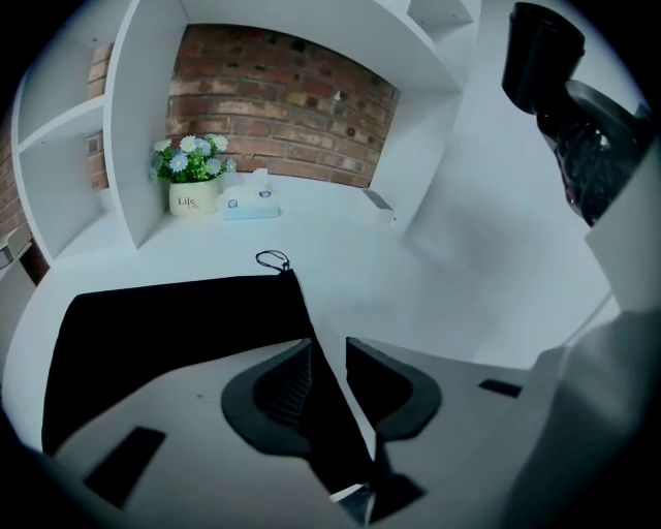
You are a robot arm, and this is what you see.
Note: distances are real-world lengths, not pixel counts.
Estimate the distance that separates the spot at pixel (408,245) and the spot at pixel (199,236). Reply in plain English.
It comes to 21.3 in.
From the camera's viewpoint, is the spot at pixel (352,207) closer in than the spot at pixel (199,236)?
No.
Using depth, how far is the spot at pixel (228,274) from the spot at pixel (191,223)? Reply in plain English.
Approximately 7.6 in.
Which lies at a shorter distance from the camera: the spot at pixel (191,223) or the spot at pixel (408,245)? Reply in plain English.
Should be the spot at pixel (191,223).
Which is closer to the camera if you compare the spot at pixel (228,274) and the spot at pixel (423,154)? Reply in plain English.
The spot at pixel (228,274) is closer.
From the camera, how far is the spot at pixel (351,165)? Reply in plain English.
Approximately 22.9 in.
